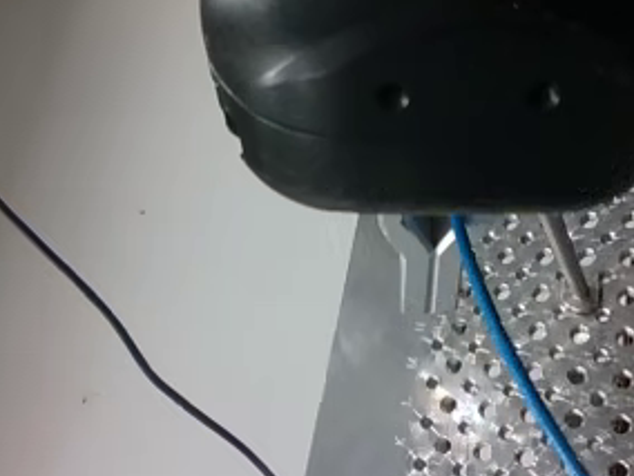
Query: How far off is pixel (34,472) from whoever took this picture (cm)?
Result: 131.8 cm
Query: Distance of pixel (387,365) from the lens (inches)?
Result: 13.9 in
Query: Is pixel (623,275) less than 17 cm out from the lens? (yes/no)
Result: no
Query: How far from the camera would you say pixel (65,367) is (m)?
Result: 1.383 m
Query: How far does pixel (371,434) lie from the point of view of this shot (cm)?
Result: 34.3 cm
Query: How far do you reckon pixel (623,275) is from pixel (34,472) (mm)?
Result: 1280 mm
